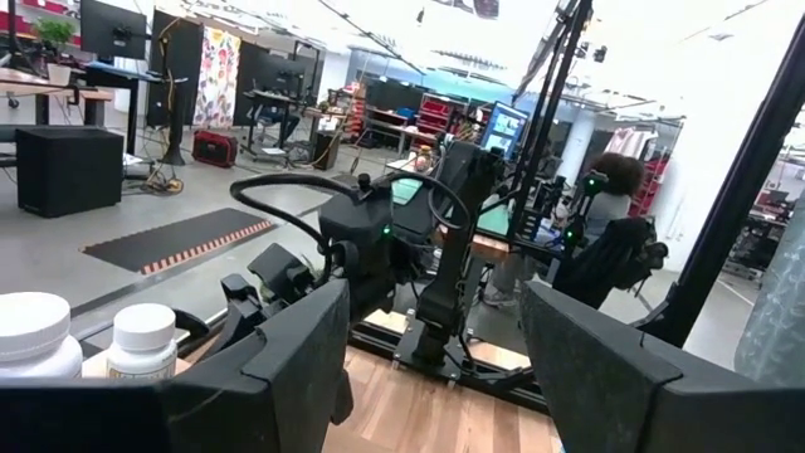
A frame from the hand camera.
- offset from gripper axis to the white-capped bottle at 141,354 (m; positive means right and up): [-0.222, -0.149]
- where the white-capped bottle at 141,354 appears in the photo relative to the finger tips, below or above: below
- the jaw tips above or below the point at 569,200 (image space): below
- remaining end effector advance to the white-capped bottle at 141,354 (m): 0.173
